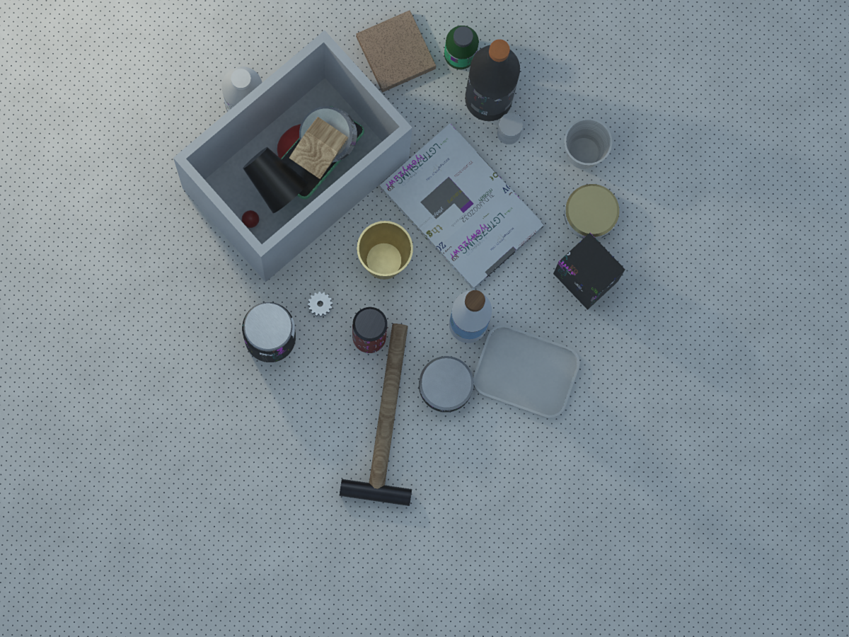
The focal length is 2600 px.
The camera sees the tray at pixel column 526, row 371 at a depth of 4.1 m.
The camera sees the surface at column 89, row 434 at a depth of 4.0 m.
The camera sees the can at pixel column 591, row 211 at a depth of 4.1 m.
